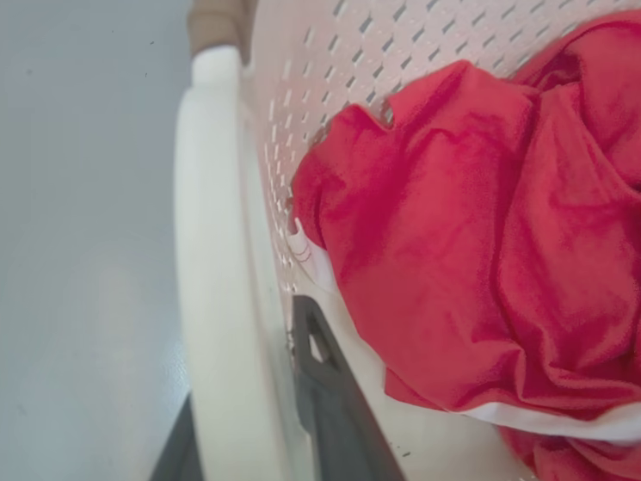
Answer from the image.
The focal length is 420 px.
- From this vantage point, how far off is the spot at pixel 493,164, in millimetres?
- approximately 176 mm
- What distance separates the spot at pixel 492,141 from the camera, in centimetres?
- approximately 17.7 cm
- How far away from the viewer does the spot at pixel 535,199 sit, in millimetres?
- approximately 164 mm
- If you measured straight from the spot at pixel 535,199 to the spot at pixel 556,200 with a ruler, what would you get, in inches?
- approximately 0.3 in
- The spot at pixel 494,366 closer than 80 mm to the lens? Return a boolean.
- false
